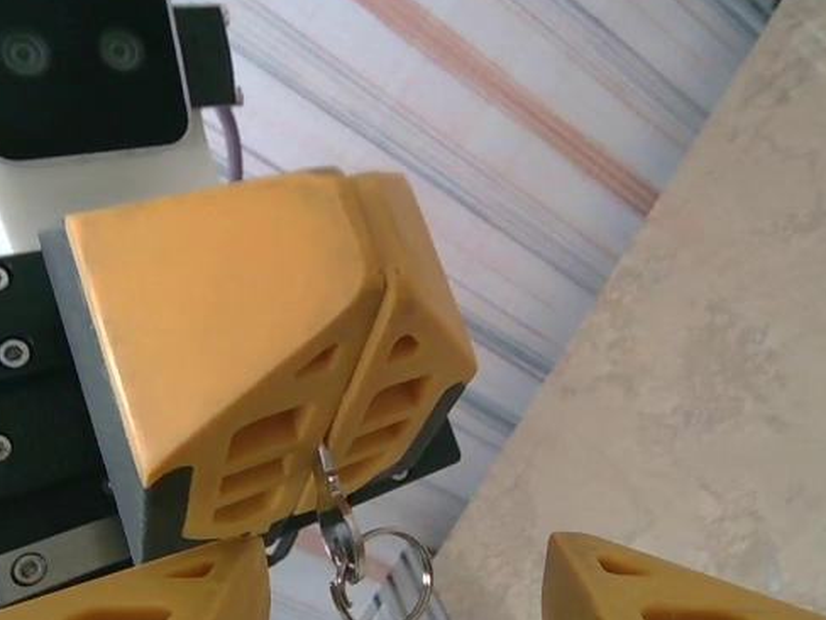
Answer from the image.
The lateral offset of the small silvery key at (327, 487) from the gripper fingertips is 11 millimetres left.
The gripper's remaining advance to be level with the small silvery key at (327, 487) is 5 millimetres.
